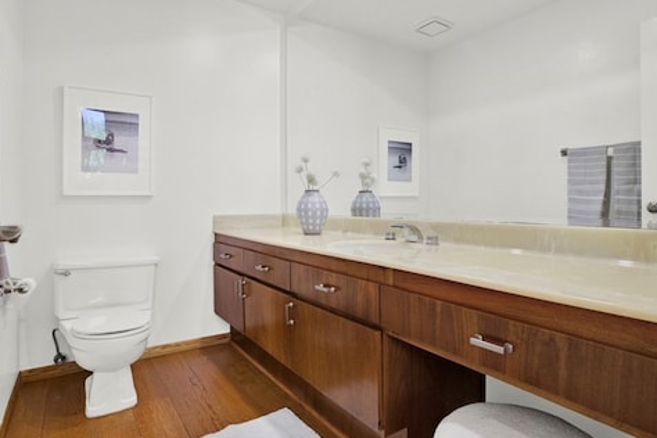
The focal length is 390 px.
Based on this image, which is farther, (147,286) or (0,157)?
(147,286)

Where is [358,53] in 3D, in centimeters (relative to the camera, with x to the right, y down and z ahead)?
(19, -105, 240)

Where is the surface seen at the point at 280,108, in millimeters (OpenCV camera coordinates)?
(-370, -853, 2932)

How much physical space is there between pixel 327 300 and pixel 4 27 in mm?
1878

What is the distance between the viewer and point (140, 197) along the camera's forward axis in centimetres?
241

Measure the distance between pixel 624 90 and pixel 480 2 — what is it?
78 cm

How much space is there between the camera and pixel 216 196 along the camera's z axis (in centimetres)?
269

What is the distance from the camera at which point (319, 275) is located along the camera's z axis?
1.56 meters

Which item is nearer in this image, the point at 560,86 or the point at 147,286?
the point at 560,86

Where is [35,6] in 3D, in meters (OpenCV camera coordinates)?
(-1.66, -1.21, 2.10)

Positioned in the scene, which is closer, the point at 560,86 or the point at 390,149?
the point at 560,86

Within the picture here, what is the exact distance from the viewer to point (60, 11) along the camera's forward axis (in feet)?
7.11

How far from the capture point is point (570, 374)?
2.64 ft

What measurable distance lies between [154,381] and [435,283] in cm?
182

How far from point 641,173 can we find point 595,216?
0.19 m

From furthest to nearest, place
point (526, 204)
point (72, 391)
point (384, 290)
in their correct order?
point (72, 391), point (526, 204), point (384, 290)

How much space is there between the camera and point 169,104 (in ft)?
8.17

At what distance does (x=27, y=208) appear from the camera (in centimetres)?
211

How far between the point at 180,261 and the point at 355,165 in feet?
4.34

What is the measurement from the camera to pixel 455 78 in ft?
6.03

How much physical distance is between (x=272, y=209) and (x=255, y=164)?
366mm

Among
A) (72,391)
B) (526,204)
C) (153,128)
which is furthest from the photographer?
(153,128)

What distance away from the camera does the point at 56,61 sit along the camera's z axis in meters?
2.16
